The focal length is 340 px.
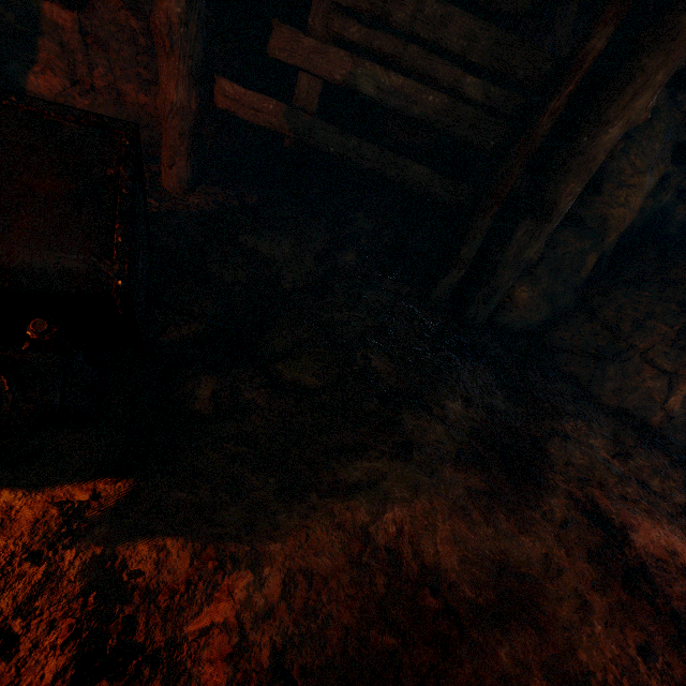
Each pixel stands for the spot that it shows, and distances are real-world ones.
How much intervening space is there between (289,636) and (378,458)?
0.92 metres

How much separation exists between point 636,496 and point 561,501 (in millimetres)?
782

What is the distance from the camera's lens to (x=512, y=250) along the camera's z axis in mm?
3176

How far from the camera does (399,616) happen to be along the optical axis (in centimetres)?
156

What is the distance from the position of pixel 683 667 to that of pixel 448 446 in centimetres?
158

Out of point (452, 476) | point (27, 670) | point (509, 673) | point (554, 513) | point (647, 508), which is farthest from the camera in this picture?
point (647, 508)

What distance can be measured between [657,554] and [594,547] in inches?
19.0

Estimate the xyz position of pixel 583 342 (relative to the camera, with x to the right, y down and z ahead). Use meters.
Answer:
(2.65, -0.01, 3.78)

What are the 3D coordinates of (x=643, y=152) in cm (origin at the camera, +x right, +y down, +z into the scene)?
(332, -210, 379)

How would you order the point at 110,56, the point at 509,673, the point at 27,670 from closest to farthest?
the point at 27,670 → the point at 509,673 → the point at 110,56

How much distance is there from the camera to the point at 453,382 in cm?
279

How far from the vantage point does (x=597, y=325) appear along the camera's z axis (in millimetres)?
3828

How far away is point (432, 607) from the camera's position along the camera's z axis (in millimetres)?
1632

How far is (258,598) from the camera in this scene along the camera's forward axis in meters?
1.44

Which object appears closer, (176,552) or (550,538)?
(176,552)

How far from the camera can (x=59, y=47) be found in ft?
11.1

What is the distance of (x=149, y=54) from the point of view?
3.61m

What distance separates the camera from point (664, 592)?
212cm

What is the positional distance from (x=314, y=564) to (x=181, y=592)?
552mm

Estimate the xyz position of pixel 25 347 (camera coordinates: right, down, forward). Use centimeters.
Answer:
(-125, 2, 135)

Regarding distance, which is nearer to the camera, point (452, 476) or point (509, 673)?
point (509, 673)

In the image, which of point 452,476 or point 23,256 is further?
point 452,476

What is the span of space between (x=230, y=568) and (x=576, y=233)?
4464 mm
